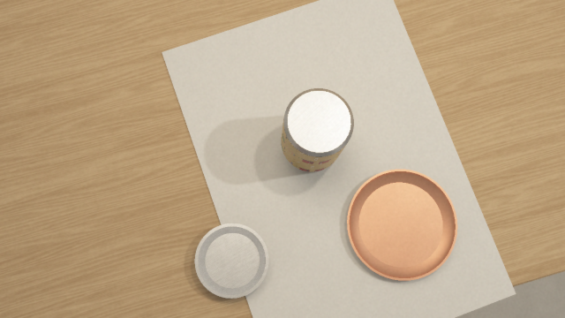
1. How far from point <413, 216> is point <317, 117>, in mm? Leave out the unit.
190
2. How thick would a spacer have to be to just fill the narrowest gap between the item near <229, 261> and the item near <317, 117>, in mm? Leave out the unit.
91
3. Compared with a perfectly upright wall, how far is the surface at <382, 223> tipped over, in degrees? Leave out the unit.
90
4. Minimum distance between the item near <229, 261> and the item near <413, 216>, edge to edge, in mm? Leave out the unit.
97
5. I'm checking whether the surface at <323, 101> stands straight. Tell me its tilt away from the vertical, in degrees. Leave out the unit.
90
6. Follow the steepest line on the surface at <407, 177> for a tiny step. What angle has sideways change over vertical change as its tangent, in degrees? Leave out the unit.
62
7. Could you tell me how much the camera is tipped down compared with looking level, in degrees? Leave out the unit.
80
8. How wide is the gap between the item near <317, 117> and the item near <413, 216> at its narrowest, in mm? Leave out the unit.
43
